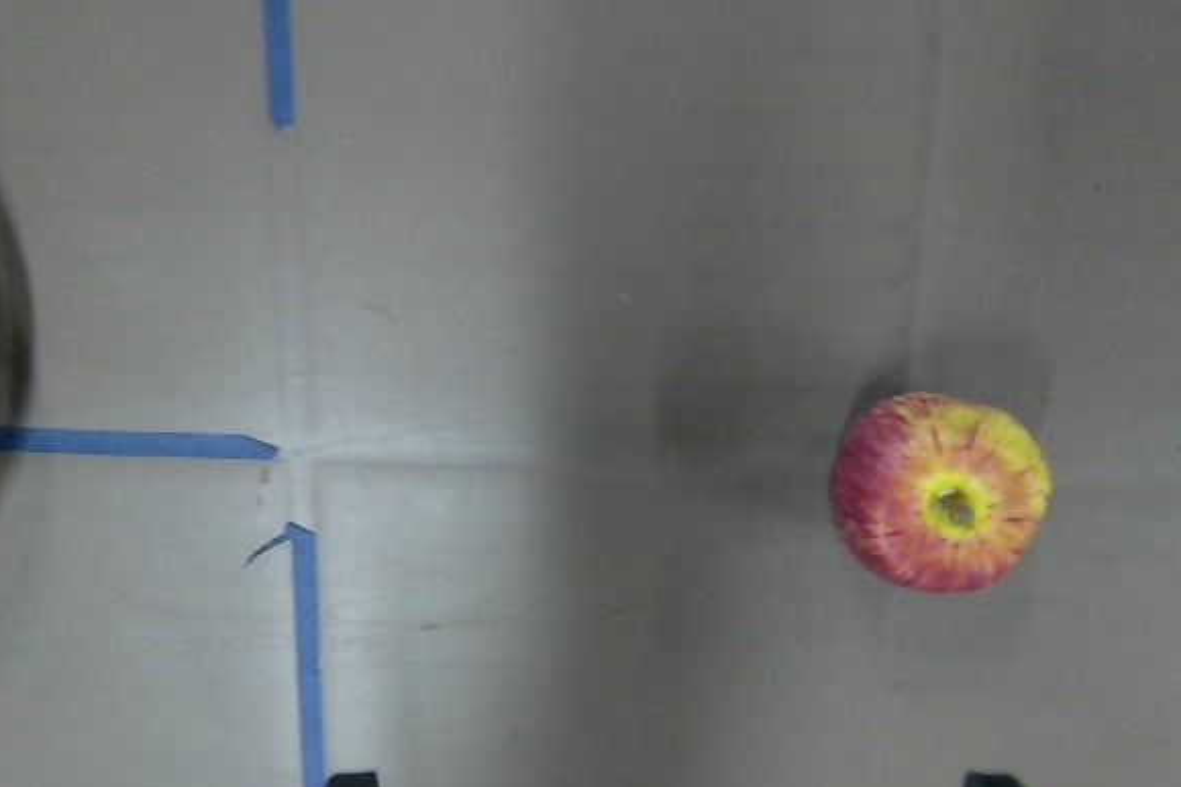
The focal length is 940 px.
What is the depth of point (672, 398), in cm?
39.5
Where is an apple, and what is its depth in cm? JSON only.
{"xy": [941, 484], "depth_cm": 33.8}
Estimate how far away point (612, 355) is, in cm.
39.2
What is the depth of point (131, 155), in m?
0.38
